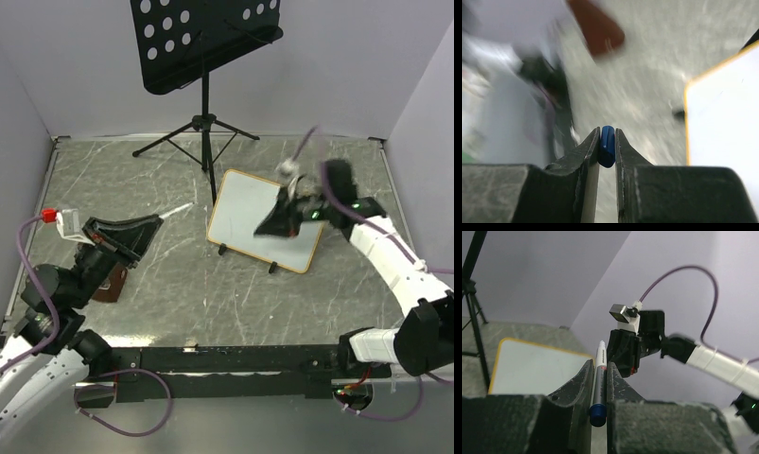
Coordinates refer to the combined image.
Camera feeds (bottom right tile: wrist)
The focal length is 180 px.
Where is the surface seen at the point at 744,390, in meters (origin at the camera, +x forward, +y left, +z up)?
(0.426, -0.318, -0.111)

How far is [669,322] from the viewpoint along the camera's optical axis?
2.688 feet

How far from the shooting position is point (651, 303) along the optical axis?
0.86 m

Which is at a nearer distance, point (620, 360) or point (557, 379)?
point (620, 360)

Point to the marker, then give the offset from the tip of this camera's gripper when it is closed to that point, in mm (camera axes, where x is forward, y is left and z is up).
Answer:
(599, 375), offset (-38, 0, -2)

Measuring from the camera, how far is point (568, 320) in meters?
1.05

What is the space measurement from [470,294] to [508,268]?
287 mm

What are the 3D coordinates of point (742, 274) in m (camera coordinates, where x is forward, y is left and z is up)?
(0.697, -0.513, 0.267)

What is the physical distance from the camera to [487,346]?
0.60 m

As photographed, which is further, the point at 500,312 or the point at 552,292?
the point at 552,292

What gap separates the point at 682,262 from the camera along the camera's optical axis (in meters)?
0.79

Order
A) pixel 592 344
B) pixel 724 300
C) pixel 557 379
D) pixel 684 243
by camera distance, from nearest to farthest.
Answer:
pixel 557 379 < pixel 724 300 < pixel 684 243 < pixel 592 344

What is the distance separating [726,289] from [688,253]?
0.22m

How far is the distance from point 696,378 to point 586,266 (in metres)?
0.71

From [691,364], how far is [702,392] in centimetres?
38.9

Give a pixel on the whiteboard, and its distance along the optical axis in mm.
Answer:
[531, 370], 482 mm

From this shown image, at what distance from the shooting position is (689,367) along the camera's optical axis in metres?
0.78

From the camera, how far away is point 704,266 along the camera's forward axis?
2.466 feet

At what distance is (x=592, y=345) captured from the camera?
3.345ft
